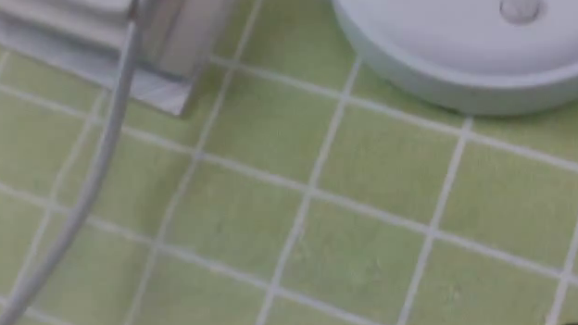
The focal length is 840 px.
Input: Estimate depth: pixel (352, 130). (Unit: centimeters)
Output: 32.5 cm.
Input: Can you tell how far pixel (333, 291) is from the camera, in centimeters?
Output: 30.8 cm.
Input: Determine whether pixel (377, 112) is located at a distance greater than 20 cm from the camera. (Y/N)
Output: Y.
Input: So how far is pixel (437, 165) from pixel (151, 171), in centimeters?
Output: 11.1 cm.
Input: depth of pixel (437, 165)
(Unit: centimeters)
Output: 31.8 cm.
Input: Looking at this photo, what's the depth of pixel (9, 154), in centimeters?
Output: 33.7 cm.
Input: Report the point-to-point distance between pixel (333, 291) and pixel (377, 112). (Unit: centimeters)
Output: 7.2 cm.
